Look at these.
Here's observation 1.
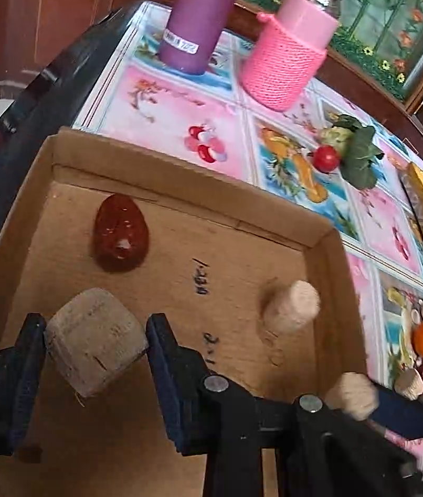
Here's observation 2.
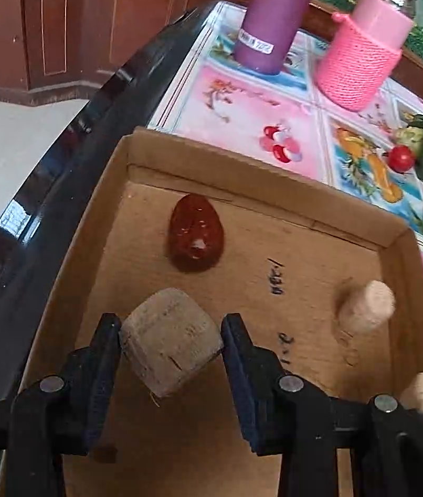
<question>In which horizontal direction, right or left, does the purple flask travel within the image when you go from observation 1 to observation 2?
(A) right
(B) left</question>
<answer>(A)</answer>
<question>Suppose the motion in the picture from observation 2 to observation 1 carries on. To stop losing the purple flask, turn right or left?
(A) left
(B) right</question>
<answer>(A)</answer>
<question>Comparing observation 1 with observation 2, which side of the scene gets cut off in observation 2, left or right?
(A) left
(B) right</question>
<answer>(B)</answer>
